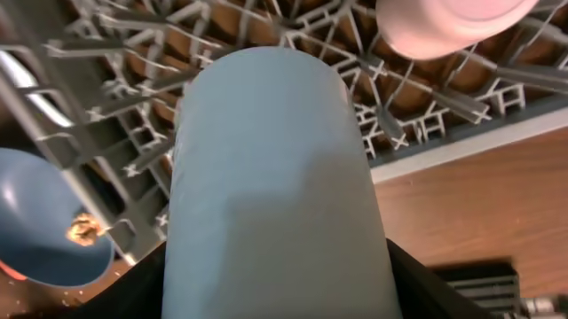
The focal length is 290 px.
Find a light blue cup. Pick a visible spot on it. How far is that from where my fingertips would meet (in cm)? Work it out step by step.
Where the fingertips would meet: pixel (280, 263), depth ≈ 9.5 cm
Light blue cup: pixel (276, 168), depth ≈ 7.5 cm
Forward = object depth - fingertip depth = 7.5 - 9.5 = -2.0 cm
Right of the fingertips ≈ -0.1 cm
Down from the fingertips ≈ -3.2 cm
Total distance = sqrt(forward^2 + right^2 + down^2) = sqrt((-2.0)^2 + (-0.1)^2 + (-3.2)^2) = 3.8 cm
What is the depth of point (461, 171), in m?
0.300
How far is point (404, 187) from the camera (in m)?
0.316
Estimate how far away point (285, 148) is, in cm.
7.8
